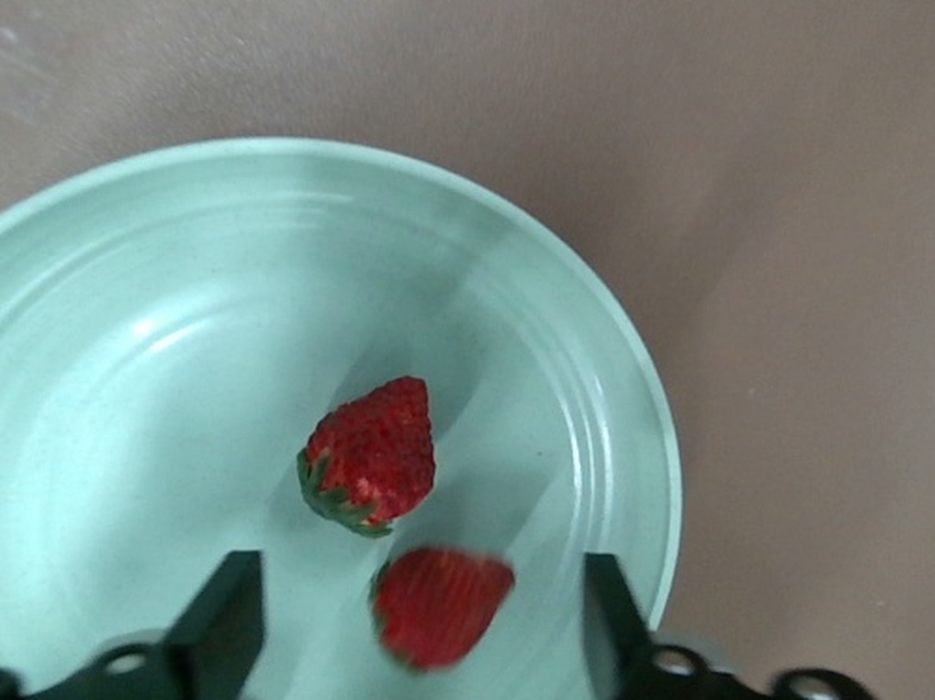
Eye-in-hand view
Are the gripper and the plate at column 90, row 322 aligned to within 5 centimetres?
nope
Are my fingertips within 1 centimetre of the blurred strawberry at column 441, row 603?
nope
